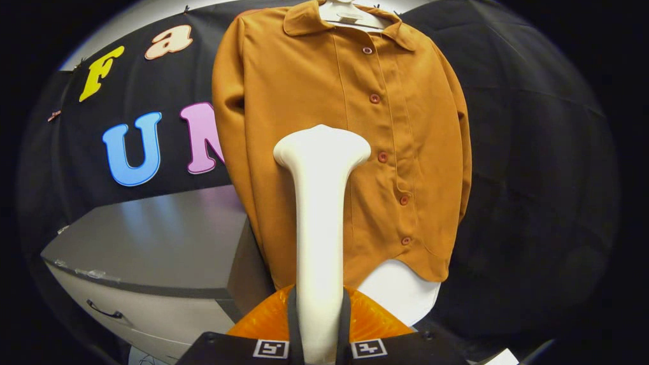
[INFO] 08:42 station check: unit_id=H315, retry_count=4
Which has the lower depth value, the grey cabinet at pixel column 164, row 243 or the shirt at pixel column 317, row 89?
the grey cabinet
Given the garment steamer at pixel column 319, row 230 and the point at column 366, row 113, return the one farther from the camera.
the point at column 366, row 113
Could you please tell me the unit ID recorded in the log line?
H315
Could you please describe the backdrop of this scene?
The scene is set in front of a black fabric backdrop.
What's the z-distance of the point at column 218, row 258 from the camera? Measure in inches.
around 6.3 inches
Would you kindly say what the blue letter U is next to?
The blue letter U is next to a pink letter.
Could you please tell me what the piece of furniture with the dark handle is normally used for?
Storing things
